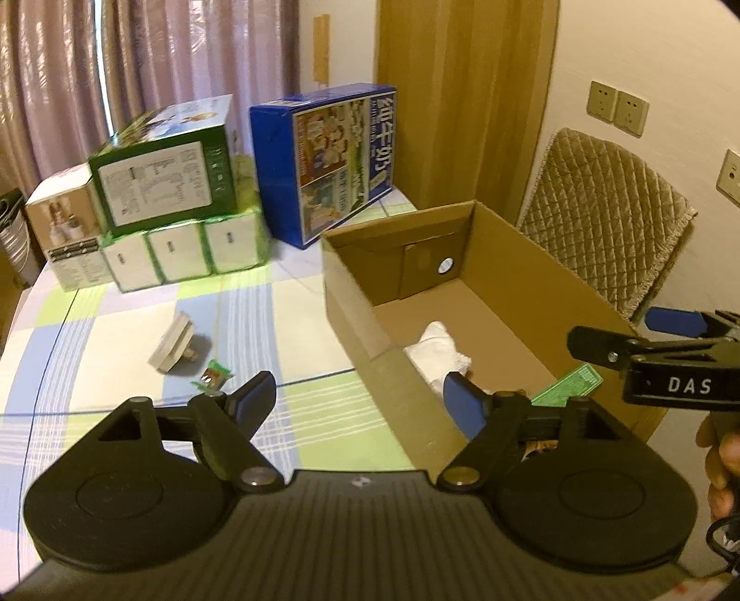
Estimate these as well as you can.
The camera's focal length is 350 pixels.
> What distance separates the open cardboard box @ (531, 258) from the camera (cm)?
Roughly 36.1 centimetres.
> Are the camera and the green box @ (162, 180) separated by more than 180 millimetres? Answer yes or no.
Yes.
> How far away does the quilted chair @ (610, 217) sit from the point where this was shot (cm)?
Somewhere near 60.5 centimetres.
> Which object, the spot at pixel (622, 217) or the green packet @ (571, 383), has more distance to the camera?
I think the spot at pixel (622, 217).
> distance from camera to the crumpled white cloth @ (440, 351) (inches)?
Somewhere near 13.3 inches.
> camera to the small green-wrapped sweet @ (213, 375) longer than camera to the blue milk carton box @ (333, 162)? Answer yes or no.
No.
